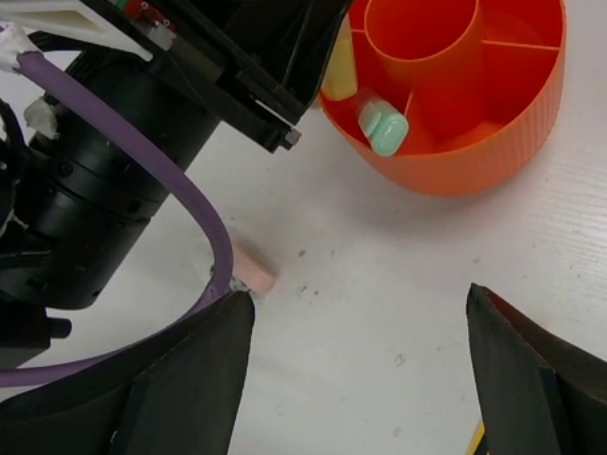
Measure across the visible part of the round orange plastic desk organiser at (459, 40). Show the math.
Physical size ≈ 12.0 cm
Opposite edges: (353, 29), (561, 96)
Size in pixels = √((561 − 353)² + (96 − 29)²) = 219 px
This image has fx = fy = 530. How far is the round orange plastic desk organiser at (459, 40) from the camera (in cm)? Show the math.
Distance = focal length × physical size ÷ size in pixels = 530 × 12.0 ÷ 219 = 29.0 cm
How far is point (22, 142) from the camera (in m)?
0.190
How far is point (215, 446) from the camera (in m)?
0.114
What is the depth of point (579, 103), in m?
0.361
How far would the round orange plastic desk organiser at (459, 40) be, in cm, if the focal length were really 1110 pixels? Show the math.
Distance = focal length × physical size ÷ size in pixels = 1110 × 12.0 ÷ 219 = 60.8 cm
